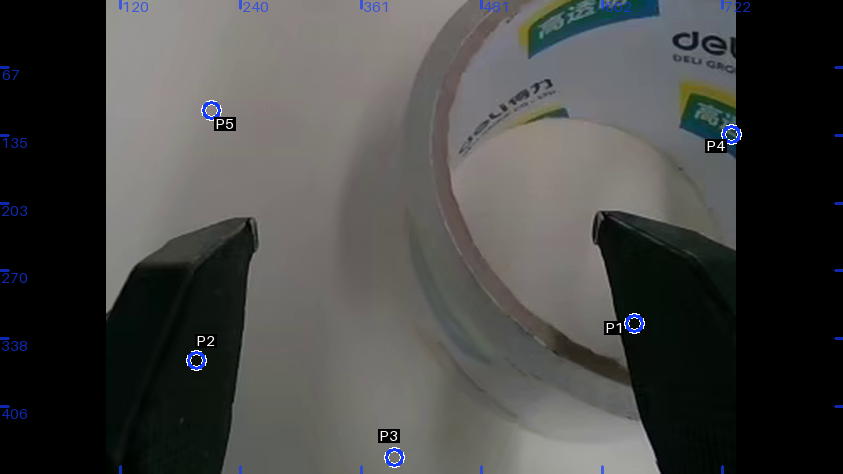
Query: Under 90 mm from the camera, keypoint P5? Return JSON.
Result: {"result": false}
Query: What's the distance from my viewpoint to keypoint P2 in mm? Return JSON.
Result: {"result_mm": 73}
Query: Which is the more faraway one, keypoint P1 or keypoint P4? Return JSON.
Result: {"result": "keypoint P4"}
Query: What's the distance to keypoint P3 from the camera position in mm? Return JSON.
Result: {"result_mm": 134}
